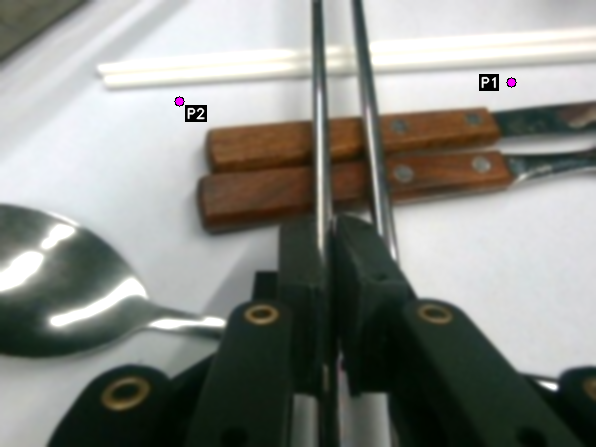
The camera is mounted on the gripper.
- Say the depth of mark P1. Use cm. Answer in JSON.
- {"result_cm": 16.7}
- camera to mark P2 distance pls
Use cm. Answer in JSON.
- {"result_cm": 14.2}
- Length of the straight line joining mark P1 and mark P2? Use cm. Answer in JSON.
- {"result_cm": 13.2}
